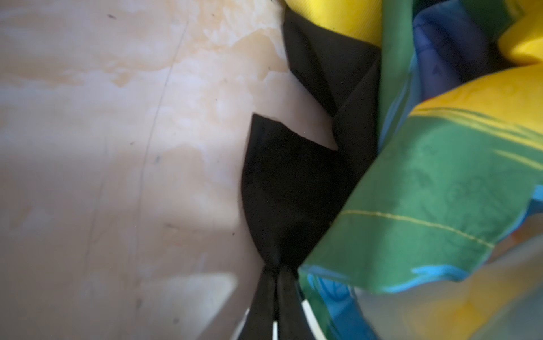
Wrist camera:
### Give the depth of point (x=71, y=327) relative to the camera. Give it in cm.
Point (x=71, y=327) lies at roughly 5.8 centimeters from the camera.

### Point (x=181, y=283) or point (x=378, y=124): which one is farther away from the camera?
Depth comparison of point (x=181, y=283) and point (x=378, y=124): the farther is point (x=378, y=124).

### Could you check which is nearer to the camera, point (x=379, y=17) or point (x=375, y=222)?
Of point (x=379, y=17) and point (x=375, y=222), nearest the camera position is point (x=375, y=222).

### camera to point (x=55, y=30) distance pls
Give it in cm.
Point (x=55, y=30) lies at roughly 6.5 centimeters from the camera.

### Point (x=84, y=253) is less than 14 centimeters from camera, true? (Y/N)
Y

